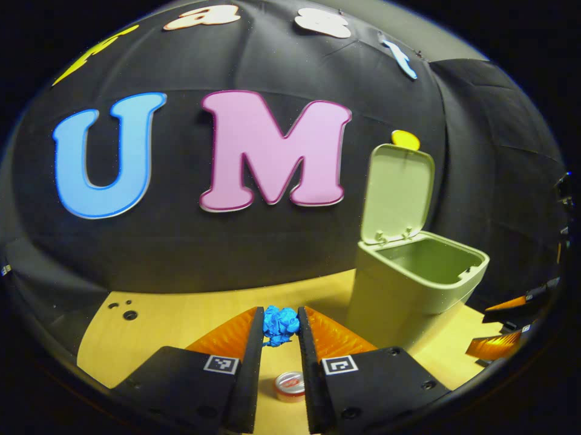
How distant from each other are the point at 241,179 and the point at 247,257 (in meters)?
0.231

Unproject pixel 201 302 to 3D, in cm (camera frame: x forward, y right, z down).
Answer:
(48.4, -26.4, 28.9)

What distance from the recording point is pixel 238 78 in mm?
323

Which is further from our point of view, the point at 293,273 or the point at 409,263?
the point at 293,273

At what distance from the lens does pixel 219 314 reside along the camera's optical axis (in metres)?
0.442

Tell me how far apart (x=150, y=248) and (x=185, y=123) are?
0.346 metres

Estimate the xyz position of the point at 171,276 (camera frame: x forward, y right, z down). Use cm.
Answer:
(44.0, -32.7, 18.5)

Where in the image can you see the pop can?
[290,387]

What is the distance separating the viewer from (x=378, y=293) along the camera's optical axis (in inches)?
9.69

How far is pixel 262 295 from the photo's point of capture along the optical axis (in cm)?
54.3

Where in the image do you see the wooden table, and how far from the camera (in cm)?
(173,323), 37.2 cm

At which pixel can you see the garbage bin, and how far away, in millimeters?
(412, 290), 177 millimeters

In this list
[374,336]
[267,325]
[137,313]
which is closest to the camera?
[267,325]

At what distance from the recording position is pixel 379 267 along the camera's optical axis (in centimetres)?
24.0

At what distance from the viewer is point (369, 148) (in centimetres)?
49.0

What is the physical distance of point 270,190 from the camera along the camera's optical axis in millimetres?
429

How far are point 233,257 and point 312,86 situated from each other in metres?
0.546

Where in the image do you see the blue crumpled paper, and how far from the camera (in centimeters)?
[280, 325], 10.6 centimeters

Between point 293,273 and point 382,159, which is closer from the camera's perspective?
point 382,159

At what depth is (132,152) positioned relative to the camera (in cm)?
29.1

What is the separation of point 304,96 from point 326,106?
63 mm
